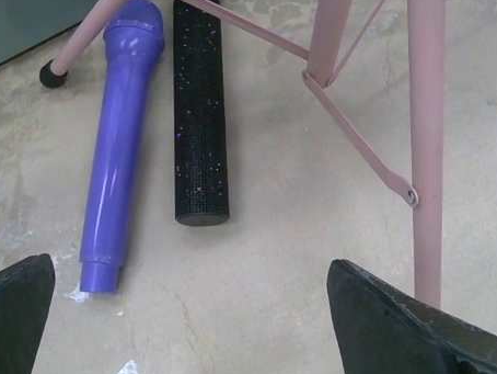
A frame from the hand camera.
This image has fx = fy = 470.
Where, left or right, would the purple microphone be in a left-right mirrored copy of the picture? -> Right
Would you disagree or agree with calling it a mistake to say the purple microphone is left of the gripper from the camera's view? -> Disagree
